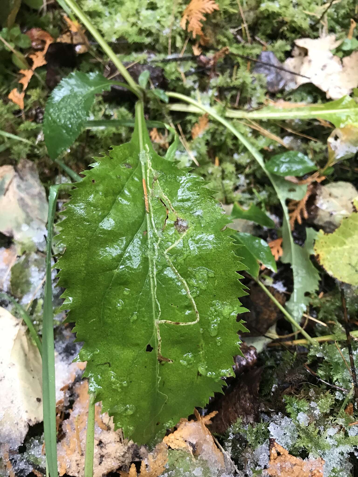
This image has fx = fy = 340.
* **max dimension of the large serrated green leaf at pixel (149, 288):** 10.5 cm
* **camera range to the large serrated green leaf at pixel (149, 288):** 10.7 cm
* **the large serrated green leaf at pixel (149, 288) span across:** 5.5 cm
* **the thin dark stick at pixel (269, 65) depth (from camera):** 15.2 cm
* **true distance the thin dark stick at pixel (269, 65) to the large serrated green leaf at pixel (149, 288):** 11.5 cm
